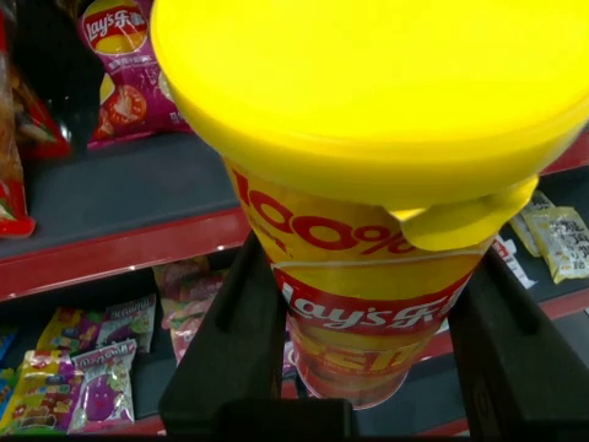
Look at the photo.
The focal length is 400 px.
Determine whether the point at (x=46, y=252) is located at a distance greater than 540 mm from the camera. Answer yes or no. No.
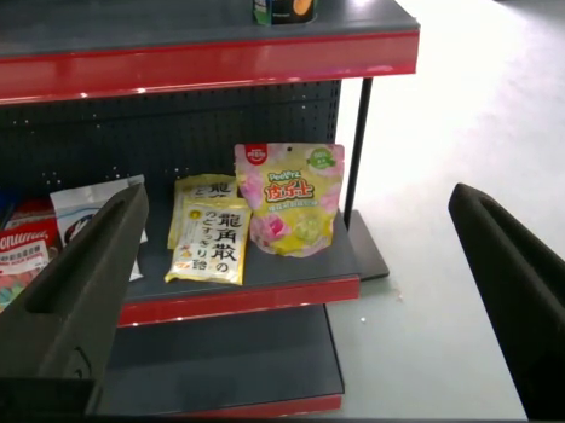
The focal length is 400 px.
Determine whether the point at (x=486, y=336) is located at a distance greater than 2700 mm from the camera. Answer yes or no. No.
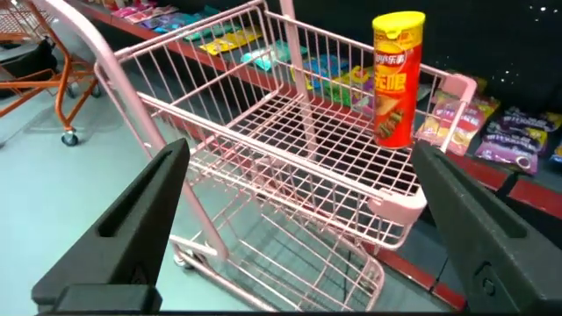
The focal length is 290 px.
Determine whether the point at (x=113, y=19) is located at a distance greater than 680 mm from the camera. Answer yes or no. Yes.
